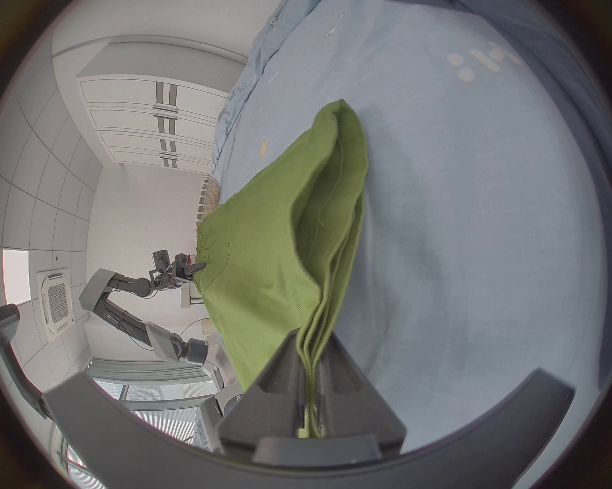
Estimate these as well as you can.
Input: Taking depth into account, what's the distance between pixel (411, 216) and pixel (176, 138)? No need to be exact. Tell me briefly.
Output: 87 inches or so.
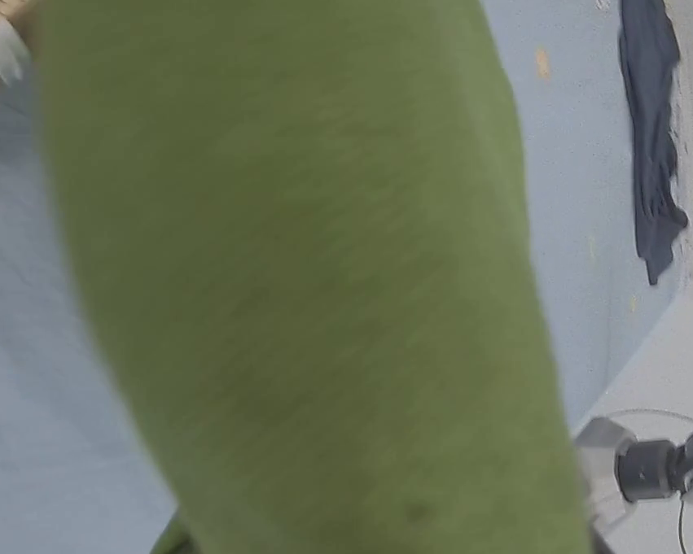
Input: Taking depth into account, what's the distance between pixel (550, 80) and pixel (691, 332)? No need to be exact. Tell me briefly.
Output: 36 inches or so.
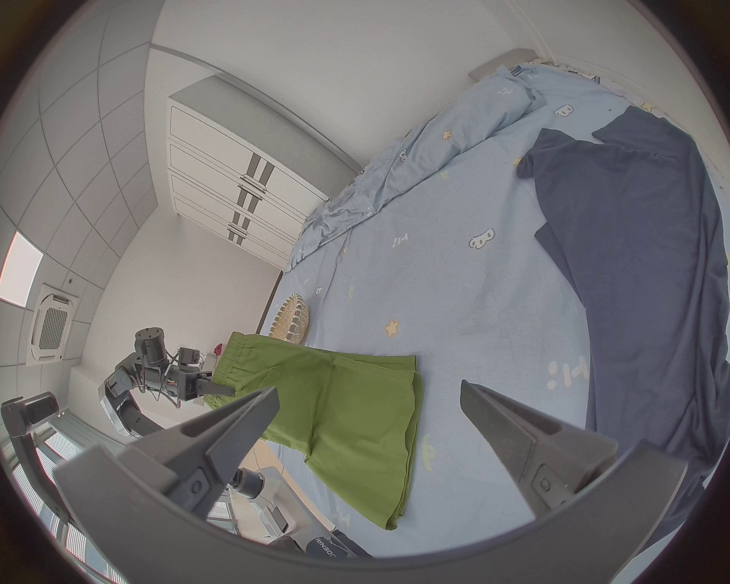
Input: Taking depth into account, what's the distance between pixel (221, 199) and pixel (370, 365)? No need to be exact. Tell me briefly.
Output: 82 inches or so.
